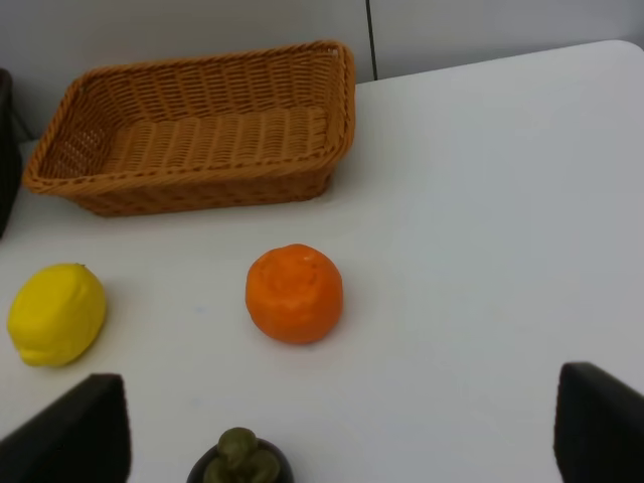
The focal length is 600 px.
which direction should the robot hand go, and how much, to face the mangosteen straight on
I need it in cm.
Left by 4.7 cm; down by 16.4 cm
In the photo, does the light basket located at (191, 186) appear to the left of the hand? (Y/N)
Y
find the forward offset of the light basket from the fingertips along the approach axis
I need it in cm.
39.4 cm
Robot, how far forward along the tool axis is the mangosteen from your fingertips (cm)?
16.6 cm
